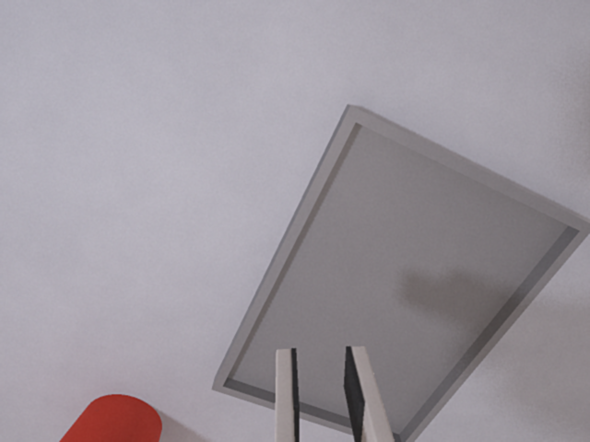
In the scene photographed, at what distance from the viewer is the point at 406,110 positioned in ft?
0.57

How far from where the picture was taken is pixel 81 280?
0.21m

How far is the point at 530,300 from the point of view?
0.20 metres

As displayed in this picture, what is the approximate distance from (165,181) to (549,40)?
0.20 metres

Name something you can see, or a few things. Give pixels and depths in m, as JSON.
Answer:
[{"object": "tray", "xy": [395, 277], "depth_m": 0.205}]

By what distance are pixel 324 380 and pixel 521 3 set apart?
234 millimetres

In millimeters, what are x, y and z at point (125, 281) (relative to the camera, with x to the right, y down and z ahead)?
(-101, 36, 209)

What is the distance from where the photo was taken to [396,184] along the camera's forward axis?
0.18m

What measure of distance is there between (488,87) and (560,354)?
0.604 feet

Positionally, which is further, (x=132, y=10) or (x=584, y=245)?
(x=584, y=245)

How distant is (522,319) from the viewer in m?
0.22

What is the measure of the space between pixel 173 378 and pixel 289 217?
14.2 centimetres

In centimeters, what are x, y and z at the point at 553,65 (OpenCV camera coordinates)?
(12.3, -7.4, 16.5)

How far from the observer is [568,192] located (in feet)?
0.62

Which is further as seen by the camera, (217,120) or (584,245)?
(584,245)

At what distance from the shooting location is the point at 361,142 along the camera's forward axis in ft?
0.58

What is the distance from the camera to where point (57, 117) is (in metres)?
0.17

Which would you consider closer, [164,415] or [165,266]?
[165,266]
